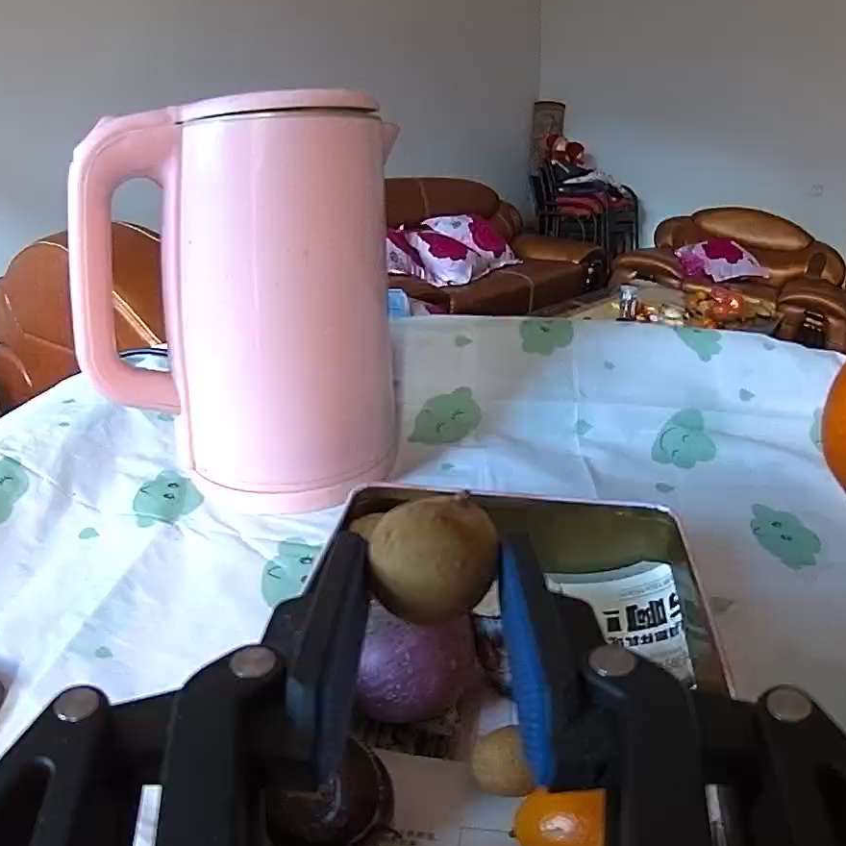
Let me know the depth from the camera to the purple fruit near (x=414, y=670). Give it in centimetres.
The camera is 17.4cm from the purple fruit near (x=414, y=670).
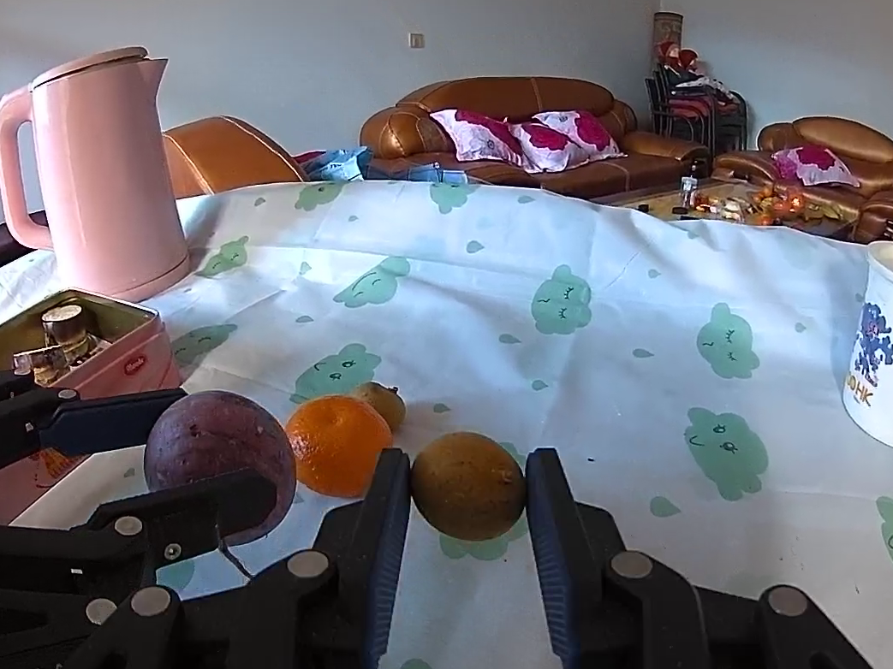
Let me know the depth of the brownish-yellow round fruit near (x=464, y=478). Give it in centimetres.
The camera is 11.3cm from the brownish-yellow round fruit near (x=464, y=478).
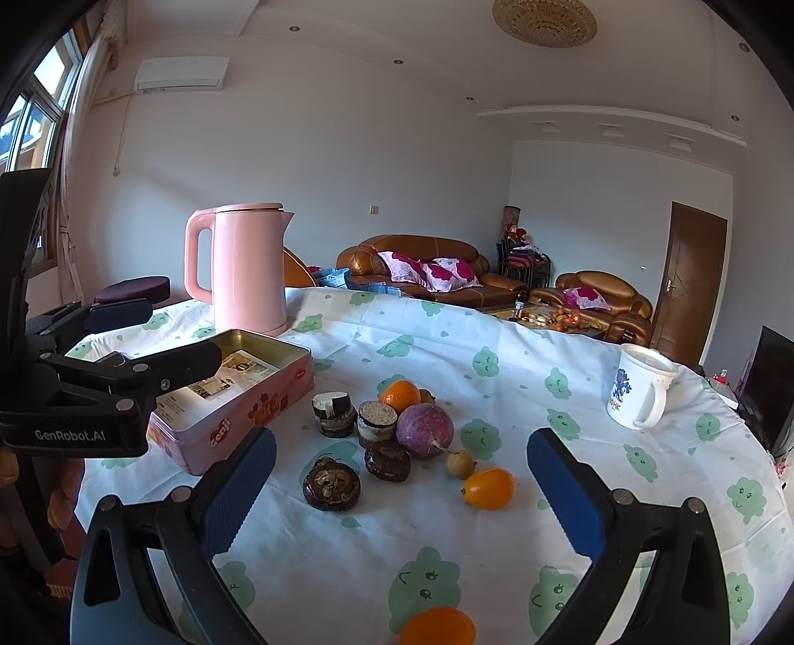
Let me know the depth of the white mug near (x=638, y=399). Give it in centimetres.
The camera is 30.5cm from the white mug near (x=638, y=399).
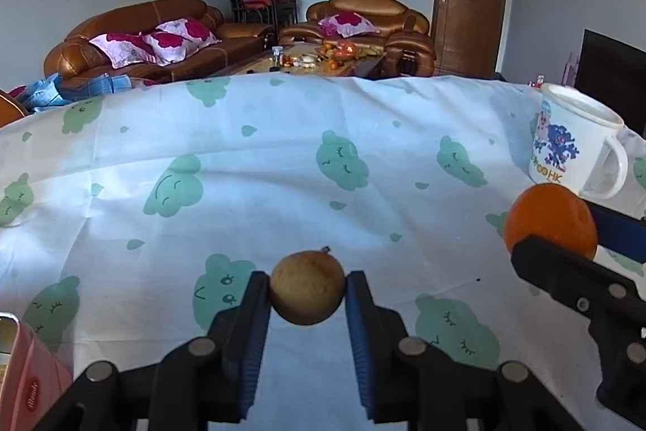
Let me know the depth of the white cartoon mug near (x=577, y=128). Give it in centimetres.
The camera is 23.5cm from the white cartoon mug near (x=577, y=128).
